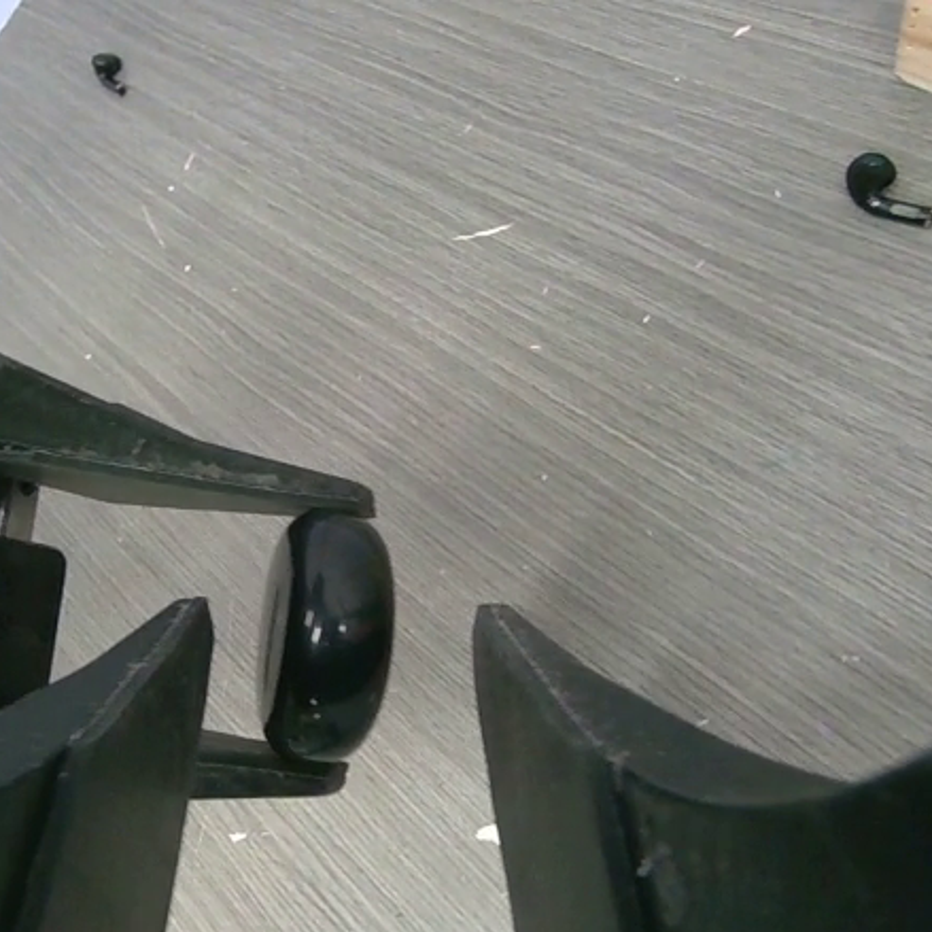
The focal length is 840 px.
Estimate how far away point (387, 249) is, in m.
0.373
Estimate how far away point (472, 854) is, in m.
0.292
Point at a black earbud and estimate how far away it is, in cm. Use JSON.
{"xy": [869, 175], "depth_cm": 27.7}
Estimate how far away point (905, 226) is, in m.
0.278
